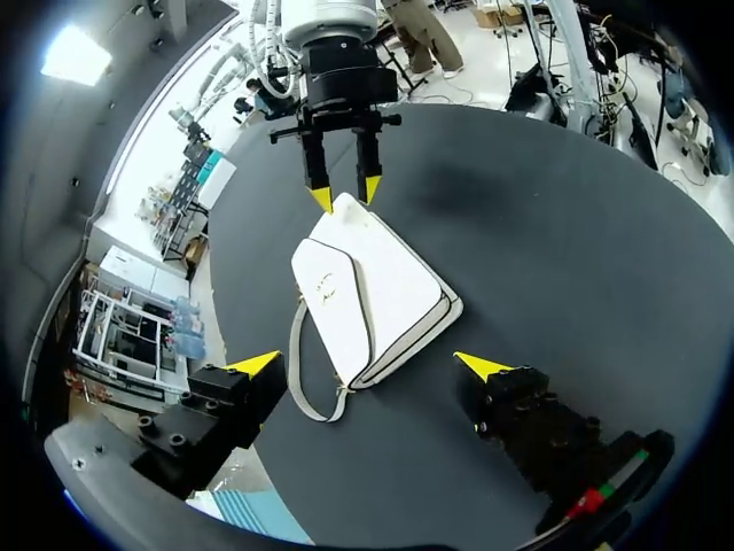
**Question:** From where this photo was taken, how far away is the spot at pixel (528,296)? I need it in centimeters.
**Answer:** Roughly 19.4 centimeters from the viewpoint.

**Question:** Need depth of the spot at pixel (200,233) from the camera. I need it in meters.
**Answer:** Approximately 4.159 meters.

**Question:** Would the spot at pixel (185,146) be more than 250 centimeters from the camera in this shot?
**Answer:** Yes.

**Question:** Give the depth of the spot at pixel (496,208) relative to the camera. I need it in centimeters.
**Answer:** It's about 24.4 centimeters away.

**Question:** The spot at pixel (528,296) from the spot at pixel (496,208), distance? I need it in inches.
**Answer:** That's roughly 4.3 inches.

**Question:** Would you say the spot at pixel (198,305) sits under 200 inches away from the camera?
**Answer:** Yes.

